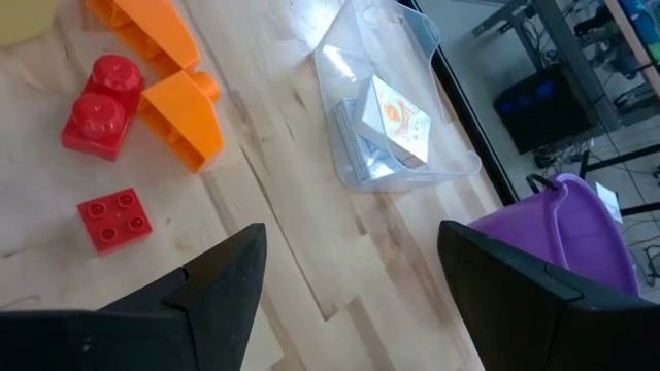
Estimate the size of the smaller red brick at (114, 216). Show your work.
True size ≈ 3.3 cm
Opposite edges: (105, 196), (126, 244)
Size in pixels = sqrt((126 - 105)^2 + (244 - 196)^2) = 52 px
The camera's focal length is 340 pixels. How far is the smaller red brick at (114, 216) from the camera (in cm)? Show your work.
Distance from the camera = focal length * true size / size in pixels = 340 * 3.3 / 52 = 21.6 cm
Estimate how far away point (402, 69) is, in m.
0.473
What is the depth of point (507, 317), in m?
0.073
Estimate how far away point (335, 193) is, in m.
0.333
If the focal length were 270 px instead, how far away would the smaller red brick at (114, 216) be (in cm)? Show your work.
Distance from the camera = focal length * true size / size in pixels = 270 * 3.3 / 52 = 17.1 cm
